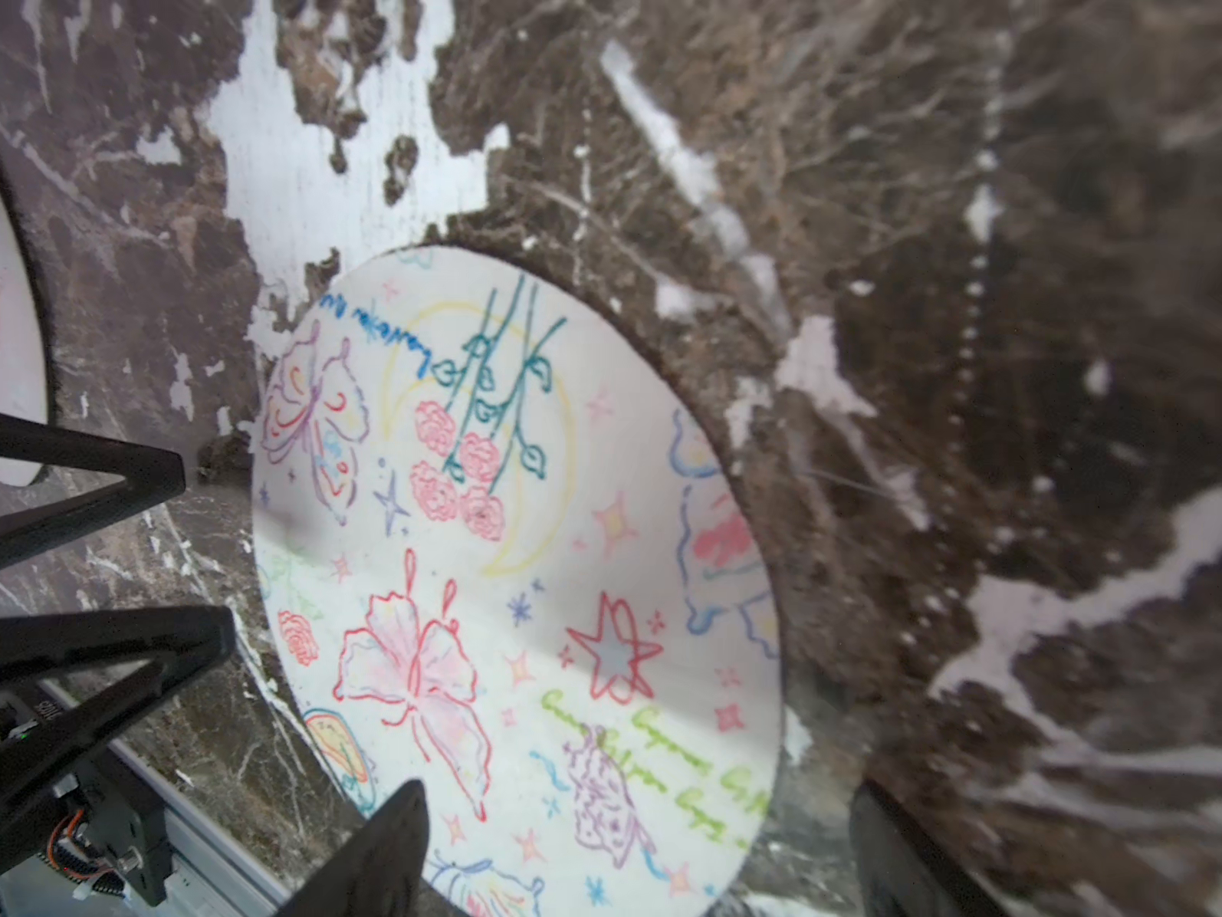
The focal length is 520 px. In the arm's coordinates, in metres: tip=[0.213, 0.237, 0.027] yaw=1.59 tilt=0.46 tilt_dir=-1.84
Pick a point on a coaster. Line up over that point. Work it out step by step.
Coaster: pixel (520, 596)
Spot straight below the gripper: (693, 692)
Gap right in the picture ≈ -0.046 m
Gap up in the picture ≈ 0.008 m
Picture right, in the arm's axes = (cos(yaw), sin(yaw)) = (cos(1.59), sin(1.59)) = (-0.019, 1.000)
Picture up, in the arm's axes = (-sin(yaw), cos(yaw)) = (-1.000, -0.019)
Move = gap right × picture right + gap up × picture up = -0.046 × (-0.019, 1.000) + 0.008 × (-1.000, -0.019) = (-0.007, -0.046) m
Goal = tip + move = (0.213, 0.237) + (-0.007, -0.046) = (0.206, 0.191) m
Length of the move = √((-0.007)² + (-0.046)²) = 0.047 m
Lined up already (within 0.02 m)? 0.047 ≥ 0.02, so no
